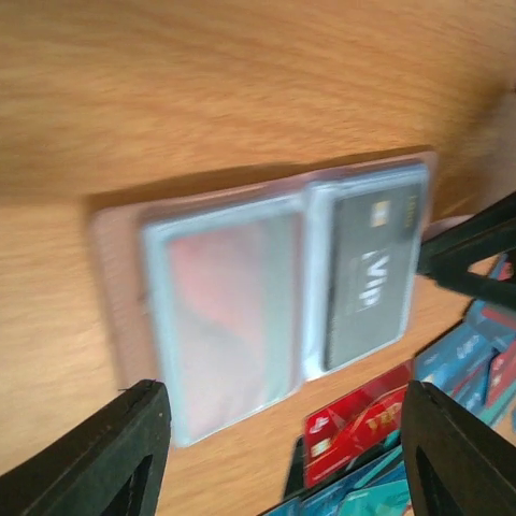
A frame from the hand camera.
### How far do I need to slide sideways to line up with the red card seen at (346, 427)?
It comes to 3.5 centimetres right.

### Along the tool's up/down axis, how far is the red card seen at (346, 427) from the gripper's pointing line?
Move 12.7 centimetres down.

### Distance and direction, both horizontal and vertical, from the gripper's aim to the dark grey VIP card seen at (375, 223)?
Roughly 3.8 centimetres right and 0.5 centimetres up.

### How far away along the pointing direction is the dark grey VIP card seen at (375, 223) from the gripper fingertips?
9.9 centimetres in the pointing direction.

